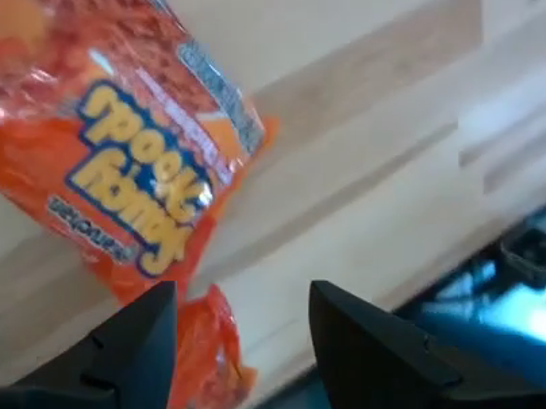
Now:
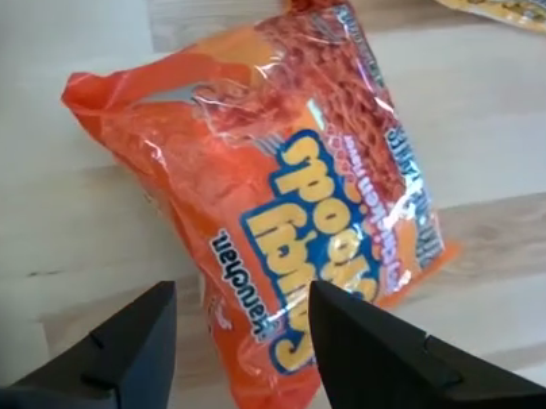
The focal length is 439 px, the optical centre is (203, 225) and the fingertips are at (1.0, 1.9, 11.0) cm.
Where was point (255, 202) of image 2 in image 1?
[74, 160]
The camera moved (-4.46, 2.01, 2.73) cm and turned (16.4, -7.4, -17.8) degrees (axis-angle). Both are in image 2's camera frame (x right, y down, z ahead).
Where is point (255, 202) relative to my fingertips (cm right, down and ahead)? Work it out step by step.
In image 1: (74, 160)
Lens distortion: small
Without the rotation = (74, 160) rotated by (-16.4, 7.4, 17.8) degrees = (140, 258)
Parallax in x = 140 − 255 = -115 px
Pixels from centre = 140 − 203 = -63 px
Depth = (focal length × move right − pixels from centre × move ahead) ÷ parallax = (439 × (-4.46) − (-63) × 2.73) ÷ (-115) = (-1957.94 − (-171.99)) ÷ (-115) = -1785.95 ÷ (-115) = 15.5 cm
Right of the camera = (x − centre x) × depth ÷ focal length = (255 − 203) × 15.5 ÷ 439 = 1.8 cm
Down from the camera = (y − centre y) × depth ÷ focal length = (202 − 225) × 15.5 ÷ 439 = -0.8 cm
From the fingertips = (right, down, depth) − fingertips = (1.8, -0.8, 15.5) − (1.0, 1.9, 11.0) = (0.8, -2.7, 4.5) cm
Is that point where the fingertips would close? no
